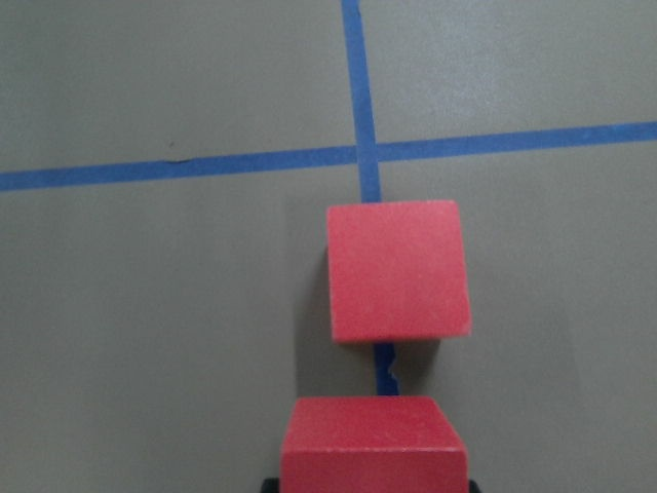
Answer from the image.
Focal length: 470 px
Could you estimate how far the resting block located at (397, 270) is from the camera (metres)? 0.174 metres.
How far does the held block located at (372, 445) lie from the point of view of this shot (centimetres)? 13.4 centimetres.
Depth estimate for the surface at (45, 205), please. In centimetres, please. 24.0 centimetres.
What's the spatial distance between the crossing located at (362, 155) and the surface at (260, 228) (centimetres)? 6.3 centimetres.
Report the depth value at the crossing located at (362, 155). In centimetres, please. 23.8 centimetres.
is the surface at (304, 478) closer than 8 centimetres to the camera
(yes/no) No.
